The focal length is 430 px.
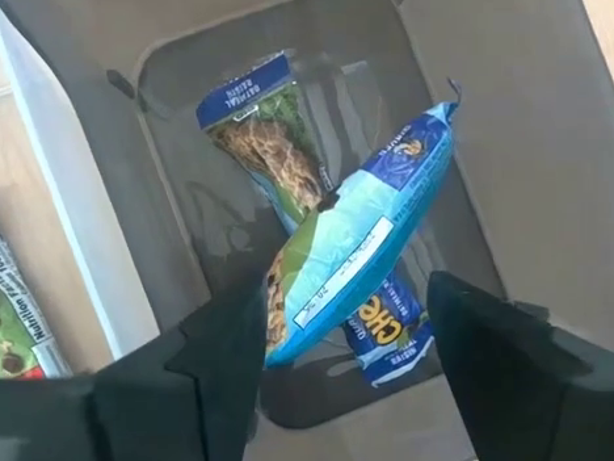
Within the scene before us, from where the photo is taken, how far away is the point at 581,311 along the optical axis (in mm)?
165

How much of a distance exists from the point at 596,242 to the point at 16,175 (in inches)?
8.83

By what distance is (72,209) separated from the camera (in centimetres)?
10.2

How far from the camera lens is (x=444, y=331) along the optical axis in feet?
0.32

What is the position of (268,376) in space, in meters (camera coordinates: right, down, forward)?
(-0.016, 0.062, 0.180)

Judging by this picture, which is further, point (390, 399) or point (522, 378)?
point (390, 399)

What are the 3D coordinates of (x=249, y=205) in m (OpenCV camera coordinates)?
(-0.024, -0.011, 0.181)

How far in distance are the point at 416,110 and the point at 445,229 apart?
5.3 centimetres

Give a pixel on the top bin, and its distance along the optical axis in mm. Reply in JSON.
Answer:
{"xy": [514, 163], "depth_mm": 163}

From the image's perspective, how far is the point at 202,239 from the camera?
0.586ft

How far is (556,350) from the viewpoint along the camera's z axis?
6.9 centimetres

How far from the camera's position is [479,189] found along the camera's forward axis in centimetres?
18.3

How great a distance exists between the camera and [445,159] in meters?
0.15

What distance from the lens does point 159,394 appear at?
0.05m

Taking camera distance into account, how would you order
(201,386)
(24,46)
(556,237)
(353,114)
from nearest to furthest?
1. (201,386)
2. (24,46)
3. (556,237)
4. (353,114)

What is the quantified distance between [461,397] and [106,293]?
8.5 cm

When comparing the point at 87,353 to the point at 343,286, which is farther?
the point at 87,353

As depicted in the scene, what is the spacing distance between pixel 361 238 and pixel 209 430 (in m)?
0.08
